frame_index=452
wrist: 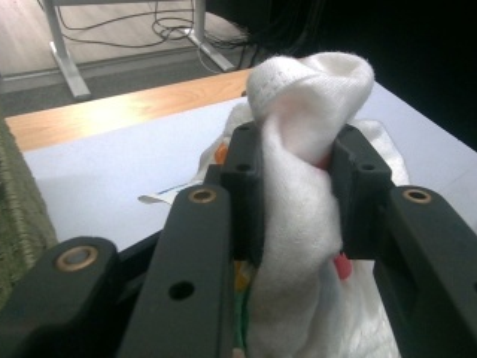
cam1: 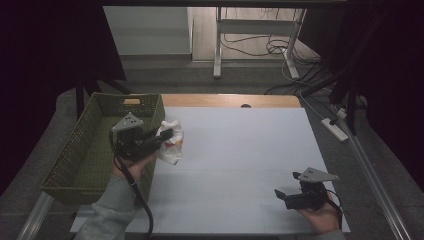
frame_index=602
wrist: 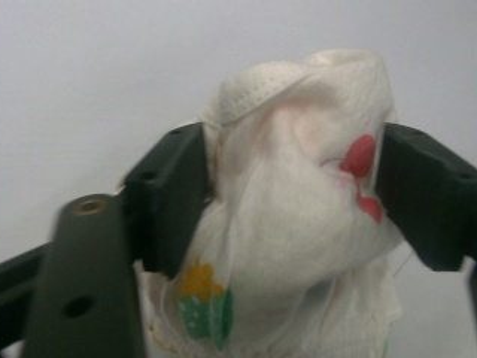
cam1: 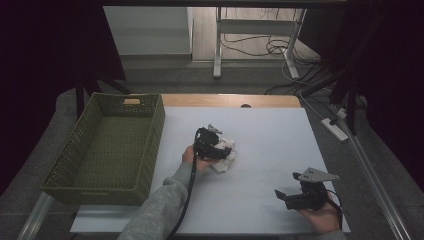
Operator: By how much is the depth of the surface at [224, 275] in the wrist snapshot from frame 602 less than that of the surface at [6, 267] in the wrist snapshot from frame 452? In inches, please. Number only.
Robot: 7.7
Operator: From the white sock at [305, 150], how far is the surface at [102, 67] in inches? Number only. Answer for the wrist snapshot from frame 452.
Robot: 71.4
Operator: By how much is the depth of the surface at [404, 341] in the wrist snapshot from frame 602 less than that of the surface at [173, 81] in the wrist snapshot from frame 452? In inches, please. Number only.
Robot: 61.6
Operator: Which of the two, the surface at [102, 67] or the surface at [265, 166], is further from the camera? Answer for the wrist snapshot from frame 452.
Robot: surface at [102, 67]
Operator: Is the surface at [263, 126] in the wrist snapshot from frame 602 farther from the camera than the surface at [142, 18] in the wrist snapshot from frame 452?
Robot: No
